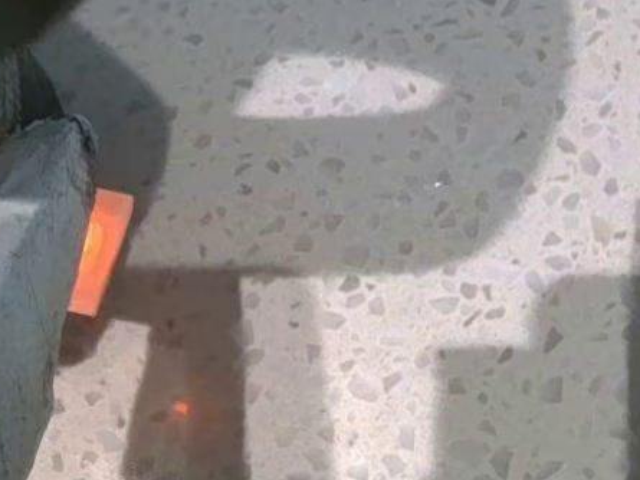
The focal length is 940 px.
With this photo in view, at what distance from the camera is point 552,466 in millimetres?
146

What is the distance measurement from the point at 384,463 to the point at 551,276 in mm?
43

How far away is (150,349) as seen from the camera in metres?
0.160

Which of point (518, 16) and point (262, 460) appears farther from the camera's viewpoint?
point (518, 16)

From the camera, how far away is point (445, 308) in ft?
0.522

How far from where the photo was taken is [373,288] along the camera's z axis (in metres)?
0.162

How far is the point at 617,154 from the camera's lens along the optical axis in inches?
6.66

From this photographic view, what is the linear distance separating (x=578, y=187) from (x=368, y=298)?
4.4cm

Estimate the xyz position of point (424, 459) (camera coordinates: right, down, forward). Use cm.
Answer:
(1.7, 3.4, 14.8)

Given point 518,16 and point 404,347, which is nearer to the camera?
point 404,347

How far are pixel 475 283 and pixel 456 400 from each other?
0.021 meters

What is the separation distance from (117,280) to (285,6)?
67 mm

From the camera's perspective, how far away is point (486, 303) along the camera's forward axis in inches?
6.25

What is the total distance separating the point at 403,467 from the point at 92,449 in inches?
1.97

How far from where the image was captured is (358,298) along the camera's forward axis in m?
0.161

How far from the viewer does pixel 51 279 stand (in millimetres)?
108

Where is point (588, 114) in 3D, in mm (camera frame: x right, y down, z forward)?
(51, -24, 173)

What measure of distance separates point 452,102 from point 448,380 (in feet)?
0.181

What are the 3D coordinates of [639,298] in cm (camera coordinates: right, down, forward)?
(5.4, 1.0, 15.7)

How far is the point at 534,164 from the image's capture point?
17.0cm

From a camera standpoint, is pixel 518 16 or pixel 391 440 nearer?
pixel 391 440
